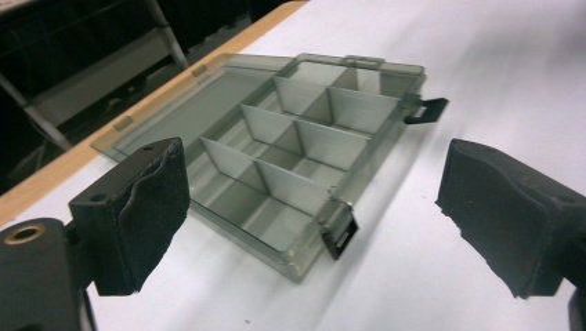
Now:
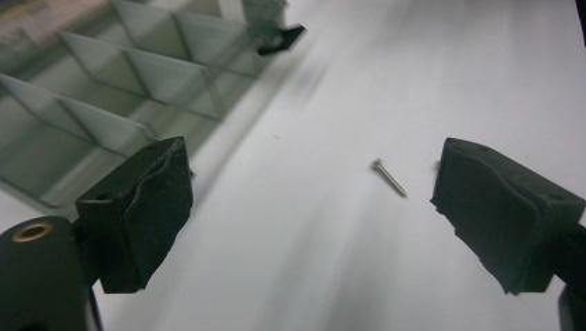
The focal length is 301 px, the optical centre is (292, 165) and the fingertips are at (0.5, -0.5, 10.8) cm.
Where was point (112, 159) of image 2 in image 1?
[279, 208]
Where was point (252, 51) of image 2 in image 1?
[399, 121]
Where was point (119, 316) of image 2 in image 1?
out of view
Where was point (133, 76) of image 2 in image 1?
[297, 141]
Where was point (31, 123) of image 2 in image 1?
[212, 172]
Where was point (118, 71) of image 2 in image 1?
[288, 137]
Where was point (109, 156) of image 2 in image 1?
[277, 205]
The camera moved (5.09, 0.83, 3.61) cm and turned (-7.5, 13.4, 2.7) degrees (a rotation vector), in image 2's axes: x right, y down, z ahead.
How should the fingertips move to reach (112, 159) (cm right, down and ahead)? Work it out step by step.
Same point in image 1: (279, 208)
Lens distortion: small
Without the rotation = (279, 208) rotated by (7.5, -13.4, -2.7) degrees = (208, 171)
Shift in x = 208 - 112 = 96 px
Pixels from centre = 208 - 292 = -84 px
Depth = (focal length * move right - pixels from centre * move ahead) / shift = (301 * 5.09 - (-84) * 3.61) / 96 = (1532.09 - (-303.24)) / 96 = 1835.33 / 96 = 19.1 cm
Right of the camera = (x - centre x) * depth / focal length = (112 - 292) * 19.1 / 301 = -11.4 cm
Down from the camera = (y - centre y) * depth / focal length = (159 - 165) * 19.1 / 301 = -0.4 cm
From the fingertips = (right, down, depth) - fingertips = (-11.4, -0.4, 19.1) - (0.5, -0.5, 10.8) = (-11.9, 0.1, 8.3) cm
Would closing now pinch that exact spot? no
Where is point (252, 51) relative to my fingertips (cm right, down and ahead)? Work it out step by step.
Same point in image 1: (399, 121)
Lens distortion: small
Without the rotation = (399, 121) rotated by (7.5, -13.4, -2.7) degrees = (323, 80)
Shift in x = 323 - 252 = 71 px
Pixels from centre = 323 - 292 = 31 px
Depth = (focal length * move right - pixels from centre * move ahead) / shift = (301 * 5.09 - 31 * 3.61) / 71 = (1532.09 - 111.91) / 71 = 1420.18 / 71 = 20.0 cm
Right of the camera = (x - centre x) * depth / focal length = (252 - 292) * 20.0 / 301 = -2.7 cm
Down from the camera = (y - centre y) * depth / focal length = (51 - 165) * 20.0 / 301 = -7.6 cm
From the fingertips = (right, down, depth) - fingertips = (-2.7, -7.6, 20.0) - (0.5, -0.5, 10.8) = (-3.2, -7.1, 9.2) cm
Would closing now pinch that exact spot? no
